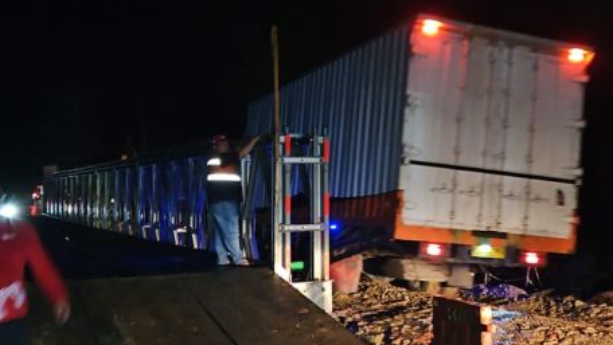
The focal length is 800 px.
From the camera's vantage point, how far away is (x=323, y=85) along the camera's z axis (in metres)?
12.9

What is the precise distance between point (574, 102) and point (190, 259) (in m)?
5.61

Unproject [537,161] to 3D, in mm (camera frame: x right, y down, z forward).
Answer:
(2989, -141, 10022)

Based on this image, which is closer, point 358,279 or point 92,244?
point 358,279

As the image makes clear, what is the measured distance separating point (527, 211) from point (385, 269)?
80.0 inches

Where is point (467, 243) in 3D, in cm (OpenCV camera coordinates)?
(205, 91, 998)

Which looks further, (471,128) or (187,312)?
(471,128)

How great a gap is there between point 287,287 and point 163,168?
780cm

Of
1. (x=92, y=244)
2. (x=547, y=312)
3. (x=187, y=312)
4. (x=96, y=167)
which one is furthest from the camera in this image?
(x=96, y=167)

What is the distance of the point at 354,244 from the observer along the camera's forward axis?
10.9 meters

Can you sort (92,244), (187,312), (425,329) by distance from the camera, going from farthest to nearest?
(92,244), (425,329), (187,312)

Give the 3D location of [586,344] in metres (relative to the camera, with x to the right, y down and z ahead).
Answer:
(2.93, 1.81, 8.00)

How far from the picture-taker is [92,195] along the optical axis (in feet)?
77.1

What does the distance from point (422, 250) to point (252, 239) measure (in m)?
2.16

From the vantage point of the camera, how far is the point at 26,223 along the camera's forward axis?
4941 millimetres

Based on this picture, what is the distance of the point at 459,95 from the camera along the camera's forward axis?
9.72m

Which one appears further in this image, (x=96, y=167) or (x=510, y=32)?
(x=96, y=167)

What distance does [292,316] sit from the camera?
678 centimetres

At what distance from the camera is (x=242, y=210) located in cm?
999

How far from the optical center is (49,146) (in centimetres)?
7514

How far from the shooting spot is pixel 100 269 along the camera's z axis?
10.7 metres

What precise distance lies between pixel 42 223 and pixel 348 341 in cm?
2618

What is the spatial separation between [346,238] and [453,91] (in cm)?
292
